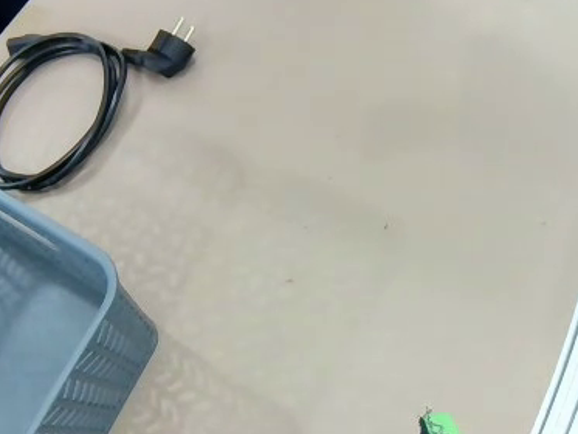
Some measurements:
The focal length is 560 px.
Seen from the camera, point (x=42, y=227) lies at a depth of 11.6 inches.
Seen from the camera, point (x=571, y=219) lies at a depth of 16.5 inches.
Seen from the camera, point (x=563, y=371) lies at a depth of 20.4 inches.
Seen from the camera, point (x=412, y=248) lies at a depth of 16.3 inches.
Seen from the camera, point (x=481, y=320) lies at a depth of 15.4 inches.
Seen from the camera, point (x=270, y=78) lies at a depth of 18.8 inches.
